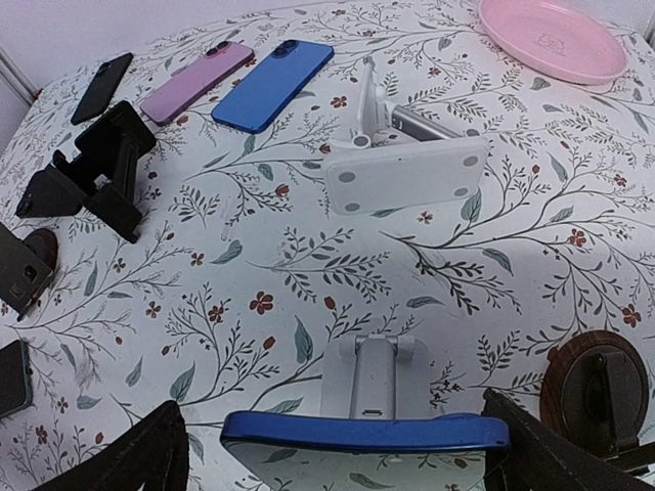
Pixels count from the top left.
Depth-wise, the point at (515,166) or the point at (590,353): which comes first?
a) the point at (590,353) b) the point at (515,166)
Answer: a
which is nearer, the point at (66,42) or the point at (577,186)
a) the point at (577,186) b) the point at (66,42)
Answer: a
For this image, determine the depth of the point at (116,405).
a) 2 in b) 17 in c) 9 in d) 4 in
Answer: c
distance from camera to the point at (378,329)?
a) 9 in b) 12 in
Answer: a
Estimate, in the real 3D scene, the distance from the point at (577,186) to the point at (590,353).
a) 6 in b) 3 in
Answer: a
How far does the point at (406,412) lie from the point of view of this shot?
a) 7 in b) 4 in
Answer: a
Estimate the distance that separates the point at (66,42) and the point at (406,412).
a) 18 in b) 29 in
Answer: b
